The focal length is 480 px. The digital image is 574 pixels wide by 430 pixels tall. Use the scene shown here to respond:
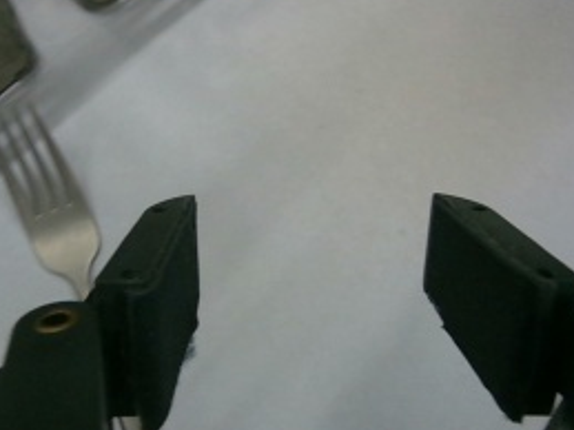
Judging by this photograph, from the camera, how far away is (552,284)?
6.9cm

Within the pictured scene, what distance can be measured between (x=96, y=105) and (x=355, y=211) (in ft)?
0.378

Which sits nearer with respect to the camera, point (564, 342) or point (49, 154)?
point (564, 342)

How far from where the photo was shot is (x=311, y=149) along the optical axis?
0.670 ft

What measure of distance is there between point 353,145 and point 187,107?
0.239 feet

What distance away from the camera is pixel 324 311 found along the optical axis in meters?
0.186

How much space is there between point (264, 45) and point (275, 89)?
0.023m

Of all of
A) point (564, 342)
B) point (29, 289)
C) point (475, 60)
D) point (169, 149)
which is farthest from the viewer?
point (475, 60)

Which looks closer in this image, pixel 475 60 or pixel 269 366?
pixel 269 366

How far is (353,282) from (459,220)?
10.4 cm

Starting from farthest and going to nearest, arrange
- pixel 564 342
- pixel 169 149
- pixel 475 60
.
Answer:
pixel 475 60 > pixel 169 149 > pixel 564 342

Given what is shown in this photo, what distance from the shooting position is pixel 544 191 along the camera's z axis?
217 millimetres

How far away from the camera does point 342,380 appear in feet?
0.593

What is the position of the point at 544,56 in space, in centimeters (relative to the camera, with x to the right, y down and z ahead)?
(12.8, -7.9, 23.9)

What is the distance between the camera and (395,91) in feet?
0.718

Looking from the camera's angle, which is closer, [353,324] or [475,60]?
[353,324]

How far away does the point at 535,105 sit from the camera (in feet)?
0.754

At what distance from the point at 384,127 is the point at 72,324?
17.3 centimetres

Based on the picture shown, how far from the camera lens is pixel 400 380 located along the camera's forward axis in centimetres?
18.4

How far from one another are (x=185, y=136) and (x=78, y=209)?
51mm

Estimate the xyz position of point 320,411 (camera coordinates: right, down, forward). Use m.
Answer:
(0.012, 0.071, 0.176)

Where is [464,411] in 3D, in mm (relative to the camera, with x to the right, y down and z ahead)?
(67, 74, 185)

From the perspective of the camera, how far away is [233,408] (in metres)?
0.172
